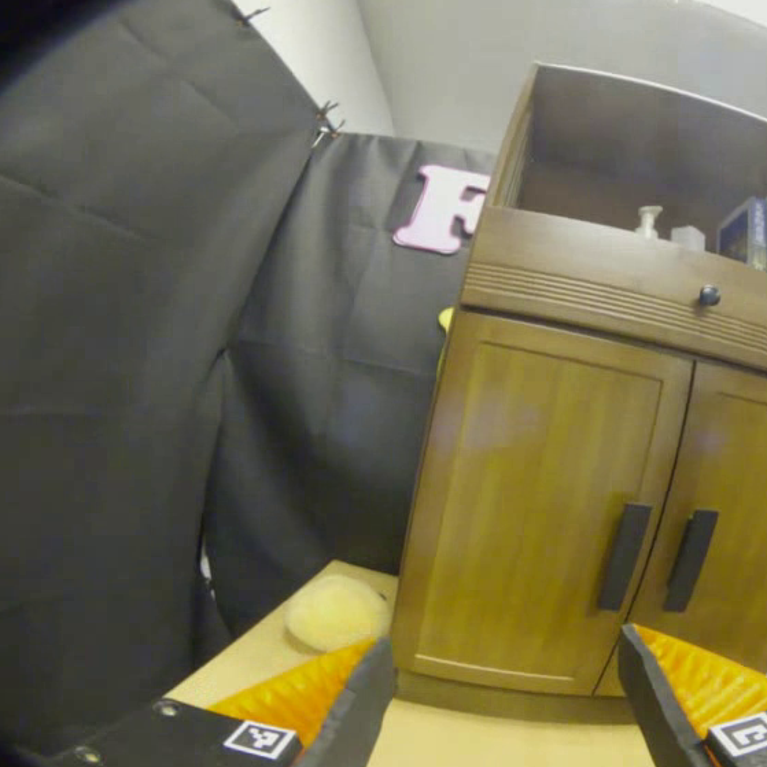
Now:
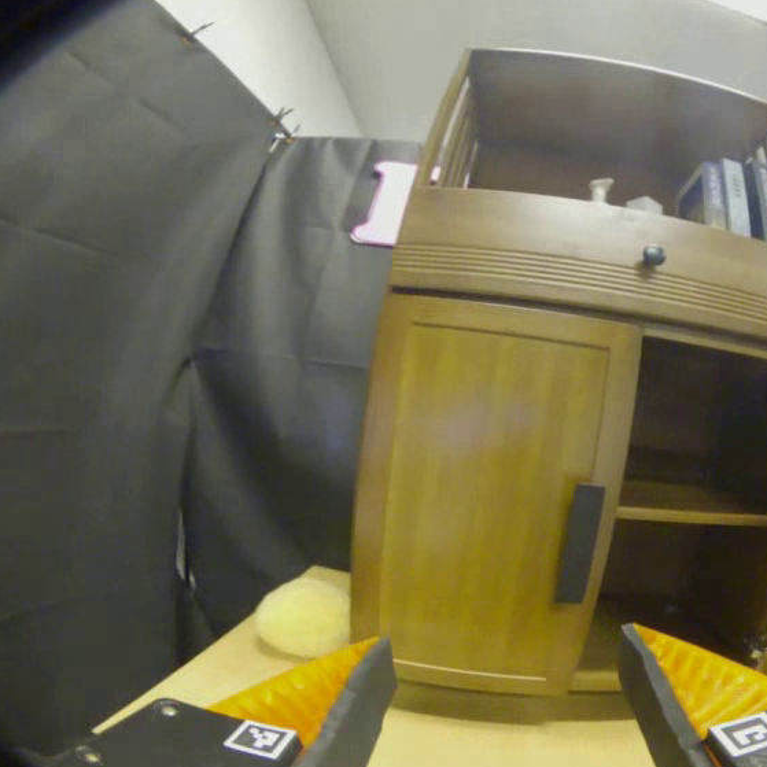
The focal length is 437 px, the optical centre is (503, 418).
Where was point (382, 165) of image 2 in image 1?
[427, 168]
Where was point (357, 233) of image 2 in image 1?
[399, 235]
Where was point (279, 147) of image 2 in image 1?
[323, 141]
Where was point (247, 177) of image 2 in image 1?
[292, 170]
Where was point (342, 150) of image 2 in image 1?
[387, 149]
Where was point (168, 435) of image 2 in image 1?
[207, 417]
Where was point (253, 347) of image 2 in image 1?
[297, 337]
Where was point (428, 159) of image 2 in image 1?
[501, 182]
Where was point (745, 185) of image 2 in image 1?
out of view
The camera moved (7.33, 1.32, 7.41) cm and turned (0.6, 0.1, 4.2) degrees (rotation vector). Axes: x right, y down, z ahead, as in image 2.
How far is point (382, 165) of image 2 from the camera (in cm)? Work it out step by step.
Match in image 1: (427, 168)
Lens distortion: too large to triangulate
Depth ≈ 103.4 cm
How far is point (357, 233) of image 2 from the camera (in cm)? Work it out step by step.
Match in image 1: (399, 235)
Lens distortion: too large to triangulate
Depth ≈ 102.8 cm
